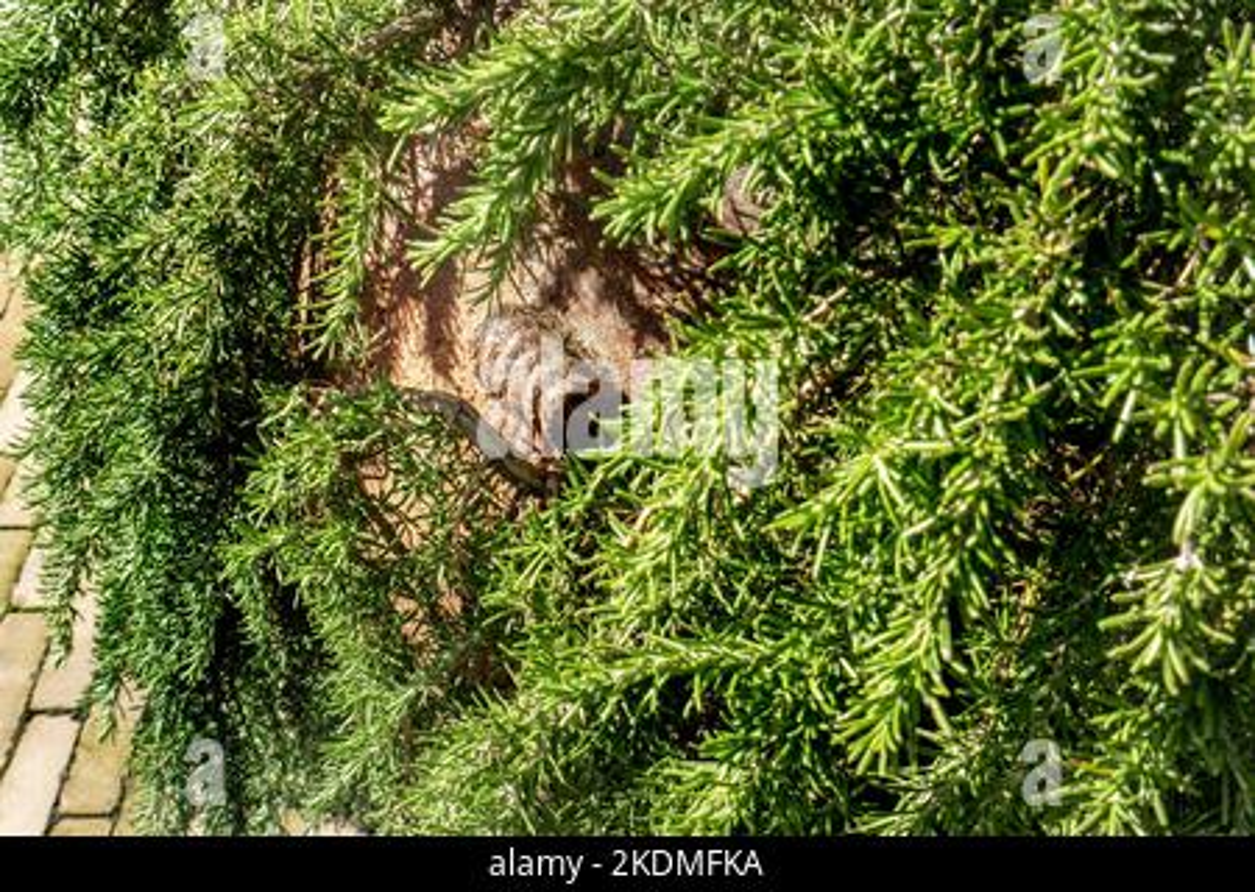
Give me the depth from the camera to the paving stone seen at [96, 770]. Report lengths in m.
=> 3.52
